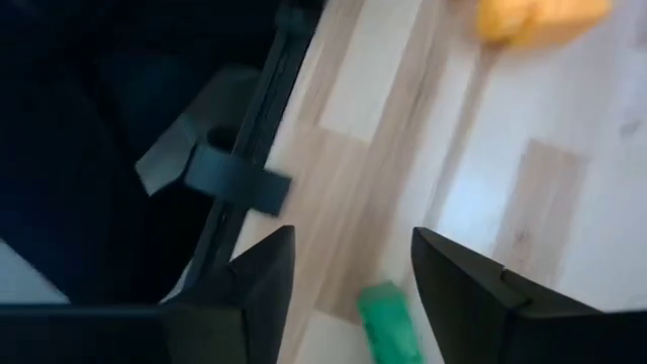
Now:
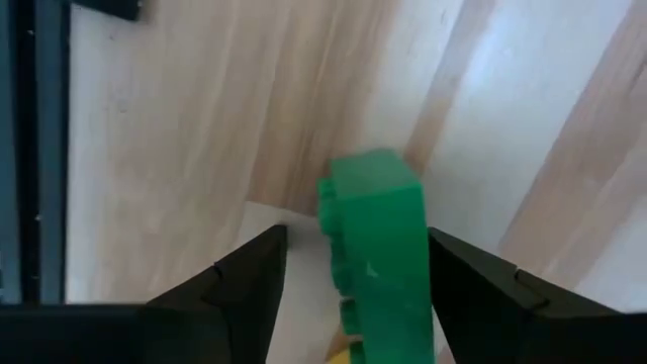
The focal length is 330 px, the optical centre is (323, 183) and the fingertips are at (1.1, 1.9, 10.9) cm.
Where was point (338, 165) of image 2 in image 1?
[365, 291]
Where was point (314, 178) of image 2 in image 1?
[353, 300]
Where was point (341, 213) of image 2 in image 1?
[372, 321]
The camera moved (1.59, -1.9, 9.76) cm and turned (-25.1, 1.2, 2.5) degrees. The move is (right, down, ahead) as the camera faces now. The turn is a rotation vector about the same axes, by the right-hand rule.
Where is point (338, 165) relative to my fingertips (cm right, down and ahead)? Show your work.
Same point in image 1: (365, 291)
Lens distortion: small
Corrected for the turn = (365, 291) rotated by (25.1, -1.2, -2.5) degrees = (358, 141)
Disparity in y = 141 - 165 = -24 px
Pixels from centre = 141 - 183 = -42 px
Depth = (focal length * move down - pixels from centre * move ahead) / disparity = (330 * (-1.9) - (-42) * 9.76) / (-24) = (-627 - (-409.92)) / (-24) = -217.08 / (-24) = 9.0 cm
Right of the camera = (x - centre x) * depth / focal length = (338 - 323) * 9.0 / 330 = 0.4 cm
Down from the camera = (y - centre y) * depth / focal length = (165 - 183) * 9.0 / 330 = -0.5 cm
Offset = (right, down, depth) - fingertips = (0.4, -0.5, 9.0) - (1.1, 1.9, 10.9) = (-0.7, -2.4, -1.9) cm
Between the fingers? no
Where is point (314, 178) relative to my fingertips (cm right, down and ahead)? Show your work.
Same point in image 1: (353, 300)
Lens distortion: small
Corrected for the turn = (353, 300) rotated by (25.1, -1.2, -2.5) degrees = (346, 150)
Disparity in x = 346 - 314 = 32 px
Pixels from centre = 346 - 323 = 23 px
Depth = (focal length * move right - pixels from centre * move ahead) / disparity = (330 * 1.59 - 23 * 9.76) / 32 = (524.7 - 224.48) / 32 = 300.22 / 32 = 9.4 cm
Right of the camera = (x - centre x) * depth / focal length = (314 - 323) * 9.4 / 330 = -0.3 cm
Down from the camera = (y - centre y) * depth / focal length = (178 - 183) * 9.4 / 330 = -0.1 cm
Offset = (right, down, depth) - fingertips = (-0.3, -0.1, 9.4) - (1.1, 1.9, 10.9) = (-1.4, -2.0, -1.5) cm
Between the fingers? no
